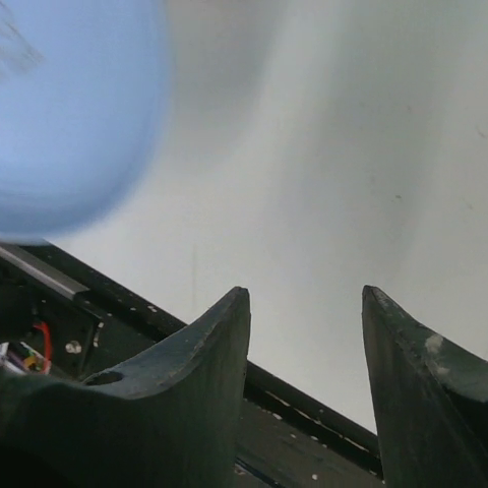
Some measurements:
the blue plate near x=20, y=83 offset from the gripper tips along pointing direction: 103mm
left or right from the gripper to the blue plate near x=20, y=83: left
